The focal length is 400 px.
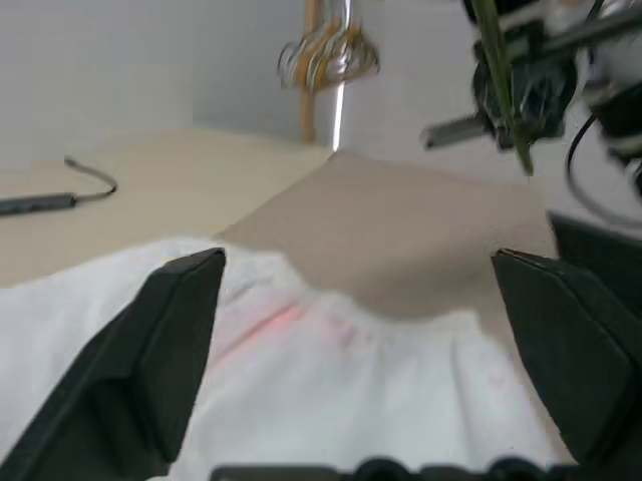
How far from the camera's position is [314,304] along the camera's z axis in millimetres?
329

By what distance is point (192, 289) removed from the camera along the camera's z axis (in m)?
0.079

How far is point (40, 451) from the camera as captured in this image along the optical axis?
50 mm

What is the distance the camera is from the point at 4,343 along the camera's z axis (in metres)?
0.280

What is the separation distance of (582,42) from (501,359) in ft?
0.626

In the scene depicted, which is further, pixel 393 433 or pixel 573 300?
pixel 393 433

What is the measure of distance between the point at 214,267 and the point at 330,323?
224mm

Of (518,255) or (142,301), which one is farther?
(518,255)

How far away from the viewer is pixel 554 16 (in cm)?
20.3

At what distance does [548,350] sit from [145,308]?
0.078 metres

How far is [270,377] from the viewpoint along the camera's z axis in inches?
10.26

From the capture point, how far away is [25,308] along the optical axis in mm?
318

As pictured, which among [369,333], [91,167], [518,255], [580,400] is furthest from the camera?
[91,167]

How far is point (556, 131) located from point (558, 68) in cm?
3.1

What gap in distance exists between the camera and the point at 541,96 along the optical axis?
19.4cm

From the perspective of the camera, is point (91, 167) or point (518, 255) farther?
point (91, 167)

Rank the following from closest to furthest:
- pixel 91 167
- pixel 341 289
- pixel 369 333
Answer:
pixel 369 333
pixel 341 289
pixel 91 167

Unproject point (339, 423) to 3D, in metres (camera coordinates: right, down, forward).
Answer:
(0.011, 0.111, 0.240)

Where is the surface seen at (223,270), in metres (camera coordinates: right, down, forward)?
(-0.025, 0.007, 0.103)

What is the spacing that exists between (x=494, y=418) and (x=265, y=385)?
0.468 feet

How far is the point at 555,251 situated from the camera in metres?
0.484

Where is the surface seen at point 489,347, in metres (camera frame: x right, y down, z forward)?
(0.116, 0.074, 0.273)

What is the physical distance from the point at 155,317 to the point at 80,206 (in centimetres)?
51.8
